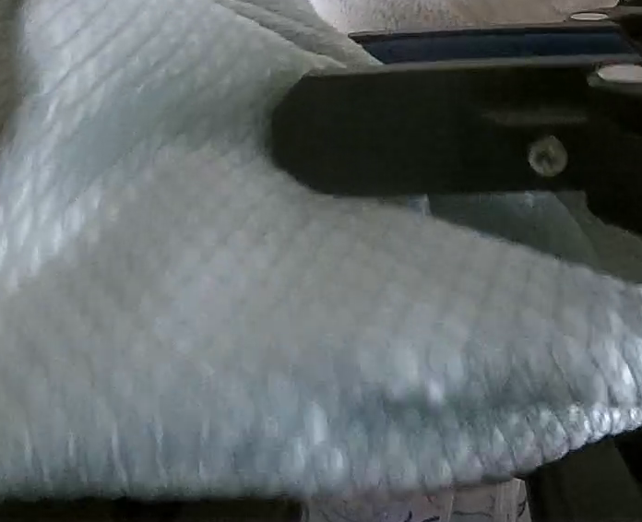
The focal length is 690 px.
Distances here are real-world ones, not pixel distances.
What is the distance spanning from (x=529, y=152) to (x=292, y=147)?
0.109 feet

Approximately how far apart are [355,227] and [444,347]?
0.067 ft

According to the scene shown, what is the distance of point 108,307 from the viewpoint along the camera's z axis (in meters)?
0.076

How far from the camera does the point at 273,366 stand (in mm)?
74

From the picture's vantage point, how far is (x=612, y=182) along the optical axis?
7.7 centimetres

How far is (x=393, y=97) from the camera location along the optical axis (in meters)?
0.086

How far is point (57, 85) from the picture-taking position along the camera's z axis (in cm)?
8.1

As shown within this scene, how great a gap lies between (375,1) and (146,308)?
360 millimetres

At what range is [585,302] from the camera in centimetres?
7.6

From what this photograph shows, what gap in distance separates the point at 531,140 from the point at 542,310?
0.068 ft

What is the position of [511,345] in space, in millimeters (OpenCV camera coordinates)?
(21, 10, 75)

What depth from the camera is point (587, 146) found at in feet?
0.254

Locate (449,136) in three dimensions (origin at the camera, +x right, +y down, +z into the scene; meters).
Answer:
(0.016, -0.016, 0.084)

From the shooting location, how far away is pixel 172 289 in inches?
3.11

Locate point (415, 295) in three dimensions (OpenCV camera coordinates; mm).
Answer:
(11, 4, 79)

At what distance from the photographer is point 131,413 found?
6.9 centimetres

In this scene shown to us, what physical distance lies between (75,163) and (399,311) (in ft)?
0.145
